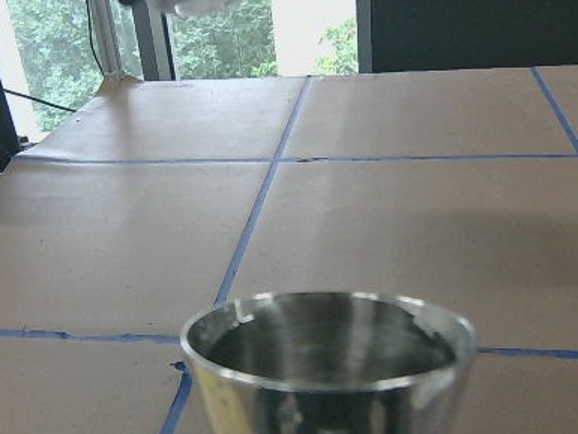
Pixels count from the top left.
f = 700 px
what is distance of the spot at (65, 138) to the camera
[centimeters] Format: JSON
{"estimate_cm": 111.1}
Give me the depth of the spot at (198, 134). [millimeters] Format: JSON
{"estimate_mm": 1084}
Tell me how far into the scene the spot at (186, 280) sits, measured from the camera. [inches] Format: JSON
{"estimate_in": 27.9}
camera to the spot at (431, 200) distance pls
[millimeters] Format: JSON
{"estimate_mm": 823}
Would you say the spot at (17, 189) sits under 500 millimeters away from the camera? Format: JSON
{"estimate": false}
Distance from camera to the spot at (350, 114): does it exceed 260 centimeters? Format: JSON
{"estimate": false}
